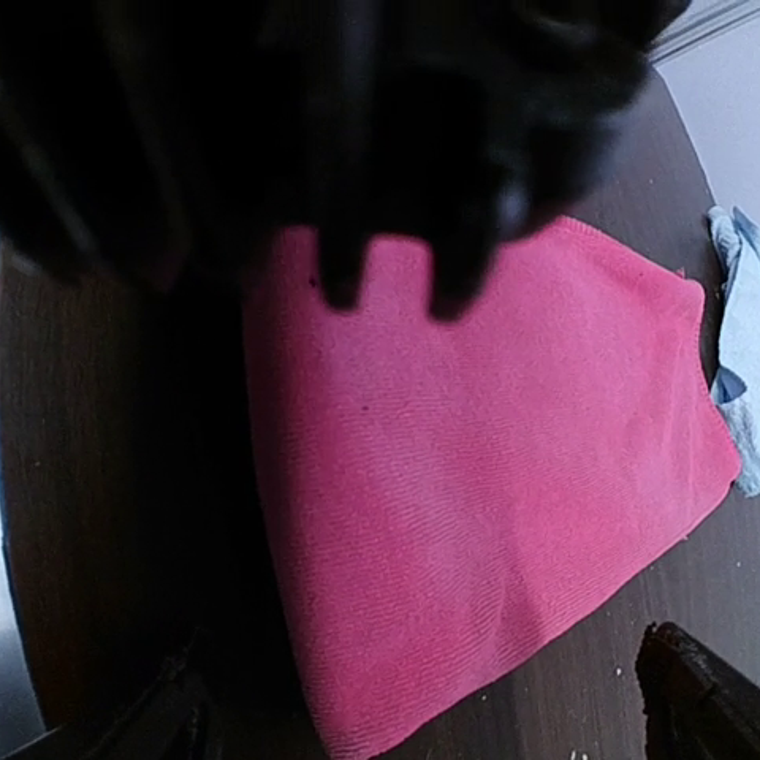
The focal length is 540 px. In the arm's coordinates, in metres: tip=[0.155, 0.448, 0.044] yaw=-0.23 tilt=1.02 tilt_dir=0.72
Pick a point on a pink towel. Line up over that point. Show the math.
Pink towel: at (471, 478)
Spot straight below the gripper: (387, 656)
Offset right in the image ≈ 0.028 m
Offset up in the image ≈ 0.042 m
Image right, in the arm's axes = (cos(yaw), sin(yaw)) = (cos(-0.23), sin(-0.23)) = (0.974, -0.228)
Image up, in the arm's axes = (-sin(yaw), cos(yaw)) = (0.228, 0.974)
Move = offset right × image right + offset up × image up = 0.028 × (0.974, -0.228) + 0.042 × (0.228, 0.974) = (0.037, 0.035) m
Goal = tip + move = (0.155, 0.448) + (0.037, 0.035) = (0.192, 0.483) m
Distance to move = √(0.037² + 0.035²) = 0.051 m
Lined up to begin with (within 0.02 m)? 0.051 ≥ 0.02, so no
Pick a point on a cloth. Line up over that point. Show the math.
Cloth: at (756, 387)
Spot straight below the gripper: (387, 656)
Offset right in the image ≈ 0.314 m
Offset up in the image ≈ 0.124 m
Image right, in the arm's axes = (cos(yaw), sin(yaw)) = (cos(-0.23), sin(-0.23)) = (0.974, -0.228)
Image up, in the arm's axes = (-sin(yaw), cos(yaw)) = (0.228, 0.974)
Move = offset right × image right + offset up × image up = 0.314 × (0.974, -0.228) + 0.124 × (0.228, 0.974) = (0.334, 0.049) m
Goal = tip + move = (0.155, 0.448) + (0.334, 0.049) = (0.489, 0.497) m
Distance to move = √(0.334² + 0.049²) = 0.338 m
Lined up to begin with (within 0.02 m)? 0.338 ≥ 0.02, so no
